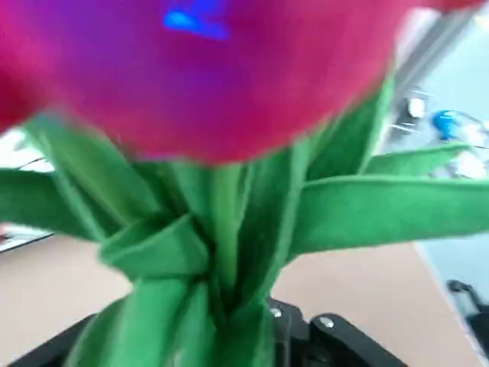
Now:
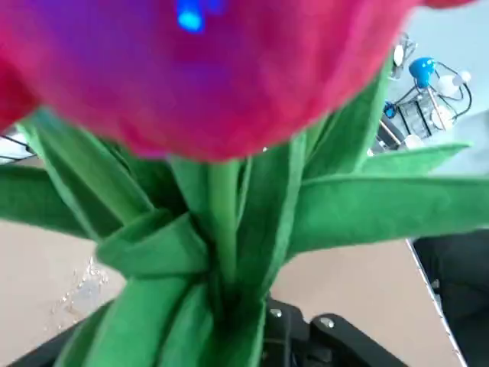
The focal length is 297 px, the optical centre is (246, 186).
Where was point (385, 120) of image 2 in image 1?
hidden
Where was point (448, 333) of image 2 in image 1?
out of view
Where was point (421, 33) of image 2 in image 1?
[436, 86]
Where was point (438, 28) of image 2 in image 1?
[453, 81]
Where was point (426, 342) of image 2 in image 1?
out of view
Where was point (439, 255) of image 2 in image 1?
out of view
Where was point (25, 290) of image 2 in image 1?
out of view
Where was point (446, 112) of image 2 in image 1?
[473, 161]
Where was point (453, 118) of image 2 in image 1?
[482, 167]
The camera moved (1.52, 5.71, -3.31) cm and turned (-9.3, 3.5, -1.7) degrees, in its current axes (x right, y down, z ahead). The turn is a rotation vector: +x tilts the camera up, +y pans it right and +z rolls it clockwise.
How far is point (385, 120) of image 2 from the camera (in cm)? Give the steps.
Same point in image 1: hidden, so can't triangulate
Estimated depth ≈ 145.9 cm
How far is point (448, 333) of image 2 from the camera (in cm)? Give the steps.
Same point in image 1: out of view, so can't triangulate
Estimated depth ≈ 66.7 cm
